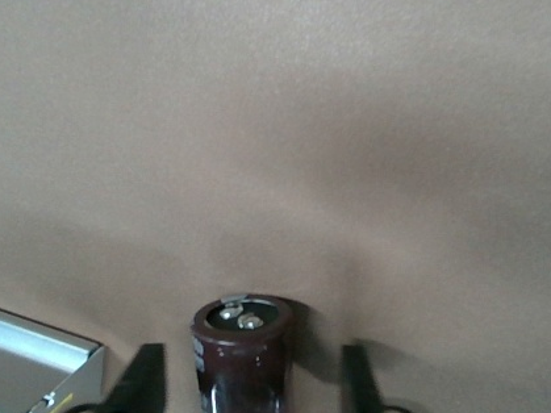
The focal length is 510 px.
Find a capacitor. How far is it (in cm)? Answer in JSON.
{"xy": [245, 400], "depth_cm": 13.6}
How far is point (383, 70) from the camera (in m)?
0.137
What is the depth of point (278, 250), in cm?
15.6
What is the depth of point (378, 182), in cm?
14.4
